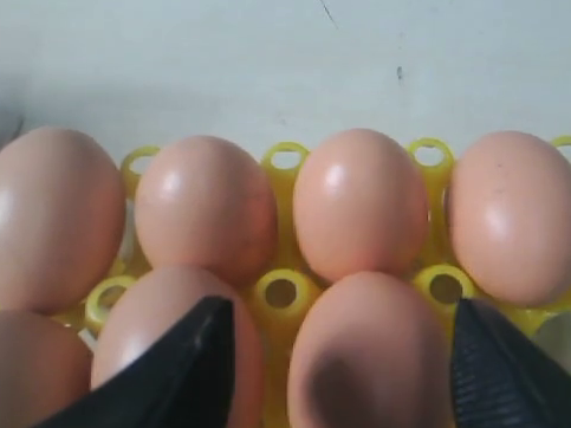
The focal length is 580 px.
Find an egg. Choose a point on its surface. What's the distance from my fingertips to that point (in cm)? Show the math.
Where the fingertips would meet: pixel (346, 338), depth ≈ 12.0 cm
Egg: pixel (520, 216), depth ≈ 15.6 cm
Forward = object depth − fingertip depth = 15.6 − 12.0 = 3.6 cm
Right of the fingertips ≈ 4.6 cm
Down from the fingertips ≈ -2.3 cm
Straight-line distance = √(forward² + right² + down²) = √(3.6² + 4.6² + (-2.3)²) = 6.3 cm
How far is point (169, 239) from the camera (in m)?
0.157
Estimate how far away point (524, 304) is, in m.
0.162
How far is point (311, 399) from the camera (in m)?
0.133
